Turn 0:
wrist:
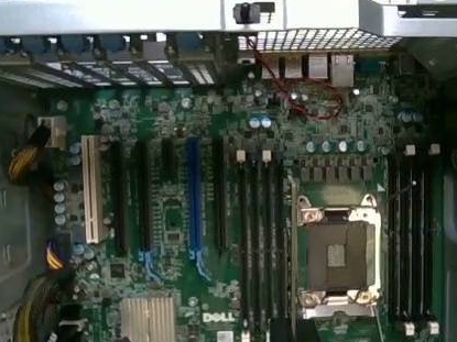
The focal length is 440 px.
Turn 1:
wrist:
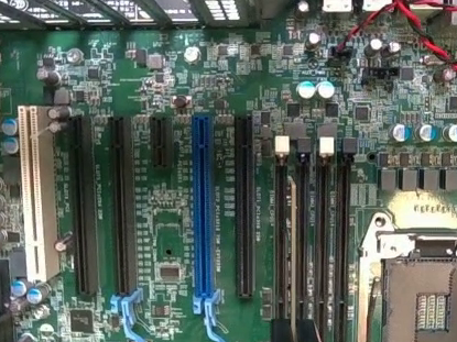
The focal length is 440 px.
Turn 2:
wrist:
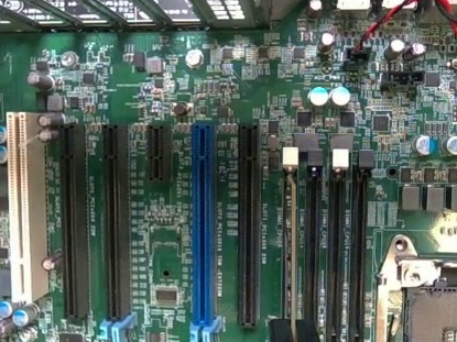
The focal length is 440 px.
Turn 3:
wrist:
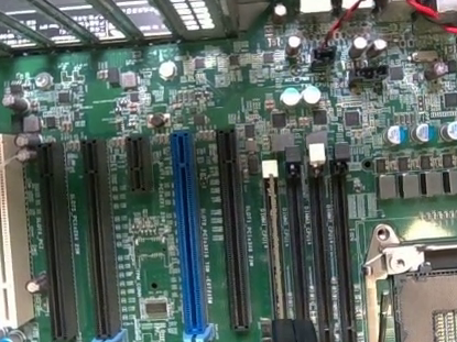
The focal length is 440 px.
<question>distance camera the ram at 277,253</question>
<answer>around 196 mm</answer>
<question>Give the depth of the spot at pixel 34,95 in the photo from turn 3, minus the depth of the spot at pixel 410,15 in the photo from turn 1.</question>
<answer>108 mm</answer>
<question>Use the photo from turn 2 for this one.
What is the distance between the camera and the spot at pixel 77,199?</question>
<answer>around 203 mm</answer>
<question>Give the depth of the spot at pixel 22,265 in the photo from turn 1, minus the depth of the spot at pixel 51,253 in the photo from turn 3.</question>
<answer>31 mm</answer>
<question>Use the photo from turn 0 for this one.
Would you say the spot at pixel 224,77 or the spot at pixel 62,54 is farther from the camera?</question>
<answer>the spot at pixel 224,77</answer>
